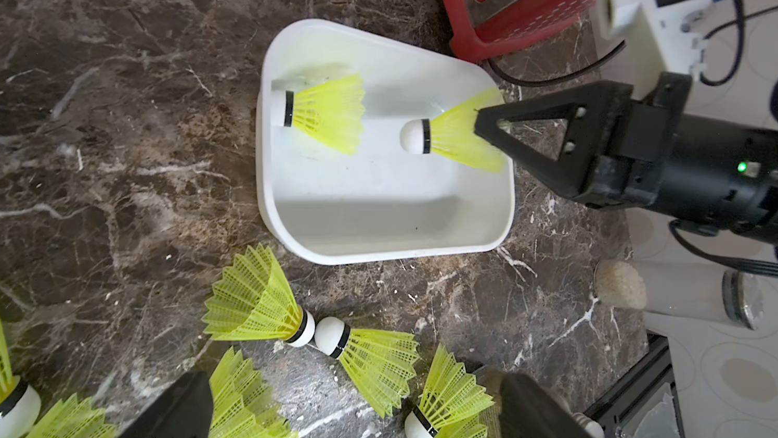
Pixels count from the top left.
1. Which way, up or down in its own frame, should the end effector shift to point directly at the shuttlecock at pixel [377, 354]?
down
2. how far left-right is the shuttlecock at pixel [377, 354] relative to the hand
right 0.8 inches
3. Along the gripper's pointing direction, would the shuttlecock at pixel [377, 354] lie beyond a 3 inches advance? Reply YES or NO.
YES
